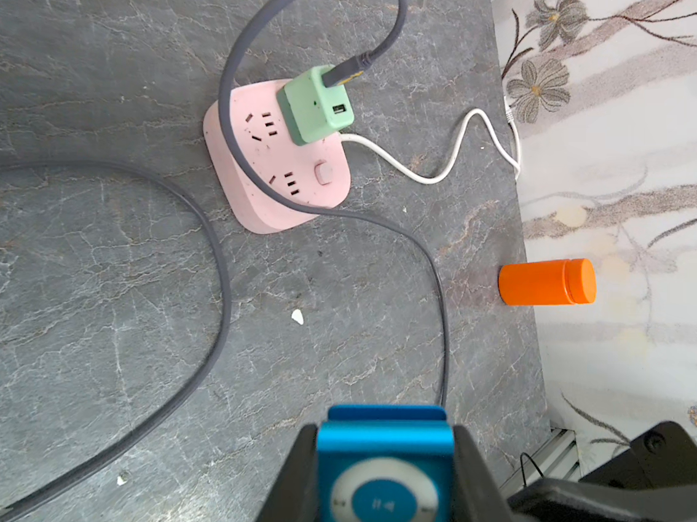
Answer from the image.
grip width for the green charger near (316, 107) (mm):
49
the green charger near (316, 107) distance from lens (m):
0.27
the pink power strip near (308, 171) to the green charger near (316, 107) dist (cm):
5
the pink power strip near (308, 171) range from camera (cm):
31
